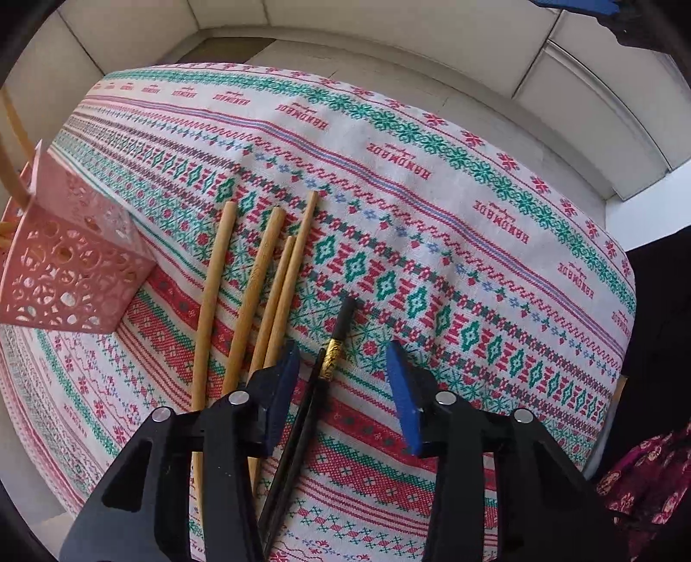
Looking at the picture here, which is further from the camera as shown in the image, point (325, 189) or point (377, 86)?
point (377, 86)

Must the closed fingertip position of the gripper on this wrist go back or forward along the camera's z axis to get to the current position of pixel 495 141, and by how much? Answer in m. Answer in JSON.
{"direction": "forward", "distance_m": 0.370}

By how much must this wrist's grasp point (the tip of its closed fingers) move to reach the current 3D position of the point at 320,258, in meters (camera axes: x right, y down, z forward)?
(-0.013, -0.047, 0.002)

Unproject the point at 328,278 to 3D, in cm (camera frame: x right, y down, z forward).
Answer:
(-0.8, -0.3, 13.1)

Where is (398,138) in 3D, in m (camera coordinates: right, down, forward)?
(0.032, -0.088, 0.144)

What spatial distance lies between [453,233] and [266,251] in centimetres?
9.8

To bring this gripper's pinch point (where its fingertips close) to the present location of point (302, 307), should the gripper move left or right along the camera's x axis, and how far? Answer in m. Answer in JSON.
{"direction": "left", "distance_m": 0.021}

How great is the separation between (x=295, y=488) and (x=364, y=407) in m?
0.063

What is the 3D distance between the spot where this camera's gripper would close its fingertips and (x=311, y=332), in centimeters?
2.0

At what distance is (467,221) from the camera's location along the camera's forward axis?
13.4 centimetres

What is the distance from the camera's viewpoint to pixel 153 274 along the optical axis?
135mm

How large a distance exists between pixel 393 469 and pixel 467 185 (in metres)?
0.162

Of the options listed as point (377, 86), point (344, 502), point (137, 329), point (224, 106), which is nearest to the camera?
point (344, 502)

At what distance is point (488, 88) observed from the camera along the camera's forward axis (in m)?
0.442

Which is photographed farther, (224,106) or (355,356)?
(224,106)

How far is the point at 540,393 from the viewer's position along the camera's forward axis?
0.378ft

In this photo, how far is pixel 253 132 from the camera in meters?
0.146

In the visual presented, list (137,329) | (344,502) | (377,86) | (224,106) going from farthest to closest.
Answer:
(377,86) → (224,106) → (137,329) → (344,502)

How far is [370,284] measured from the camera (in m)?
0.130

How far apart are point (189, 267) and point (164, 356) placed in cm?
5.5

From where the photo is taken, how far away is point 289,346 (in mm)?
112

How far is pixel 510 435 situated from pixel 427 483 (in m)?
0.079

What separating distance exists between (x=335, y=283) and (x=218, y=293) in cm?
6.3

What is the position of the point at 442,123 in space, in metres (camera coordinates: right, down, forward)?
(0.065, -0.107, 0.147)

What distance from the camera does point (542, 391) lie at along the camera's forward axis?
11.5 cm

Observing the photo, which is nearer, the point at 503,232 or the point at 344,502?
the point at 344,502

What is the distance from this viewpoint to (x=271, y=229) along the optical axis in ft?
0.428
